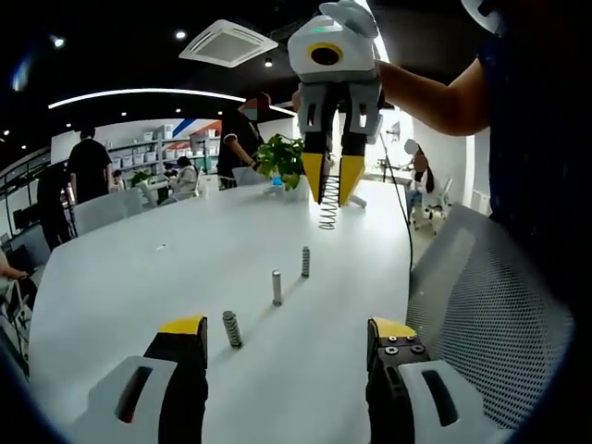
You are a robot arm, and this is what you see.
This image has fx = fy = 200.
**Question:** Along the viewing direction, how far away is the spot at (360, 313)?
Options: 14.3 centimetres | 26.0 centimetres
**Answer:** 26.0 centimetres

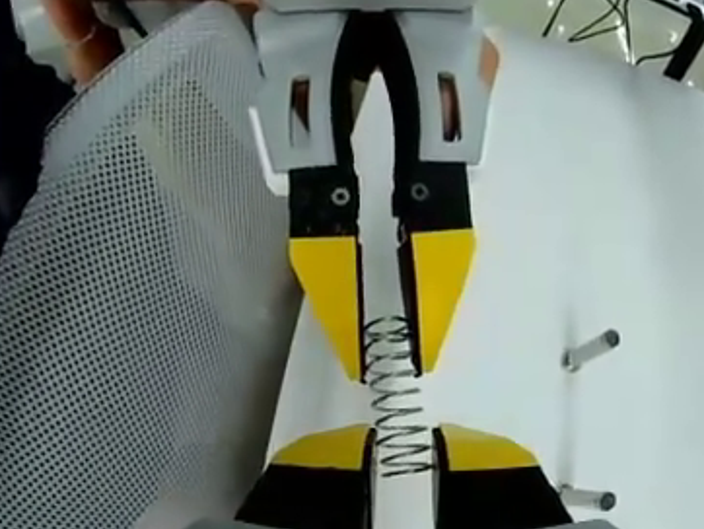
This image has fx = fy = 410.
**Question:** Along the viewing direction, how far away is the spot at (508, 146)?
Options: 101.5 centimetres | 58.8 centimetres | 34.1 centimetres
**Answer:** 34.1 centimetres

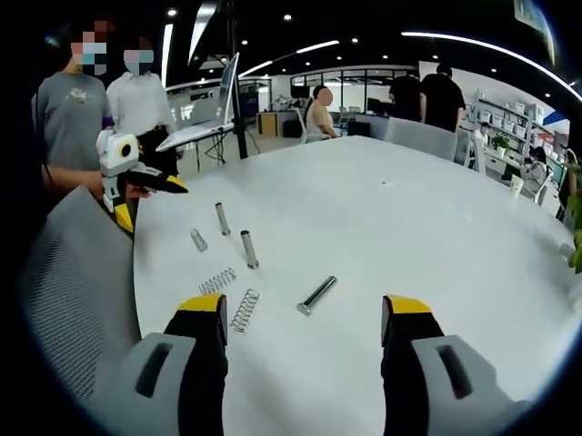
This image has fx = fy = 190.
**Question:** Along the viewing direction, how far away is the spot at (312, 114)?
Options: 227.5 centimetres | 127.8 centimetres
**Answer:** 227.5 centimetres

